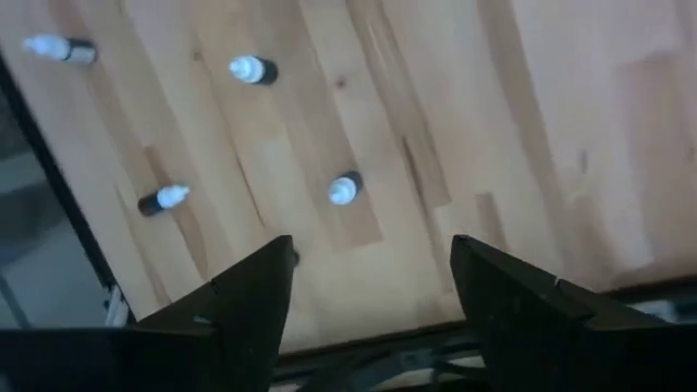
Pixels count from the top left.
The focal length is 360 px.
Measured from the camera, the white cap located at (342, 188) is 239 mm away.
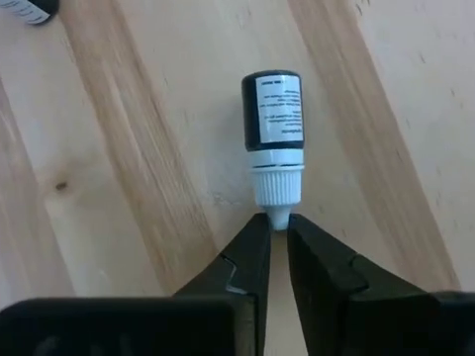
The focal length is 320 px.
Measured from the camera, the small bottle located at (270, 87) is 92 mm away.
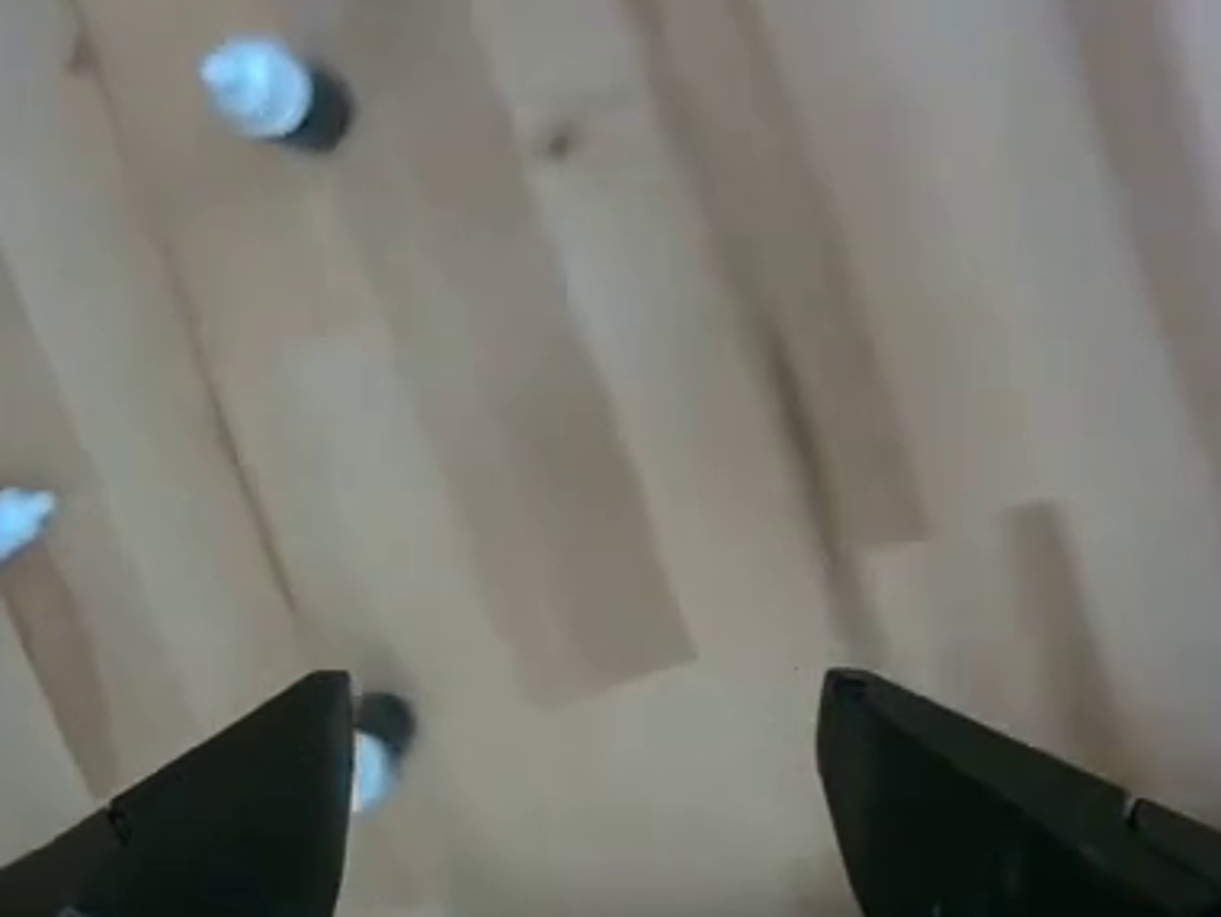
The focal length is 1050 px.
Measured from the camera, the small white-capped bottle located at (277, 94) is 208 mm away.
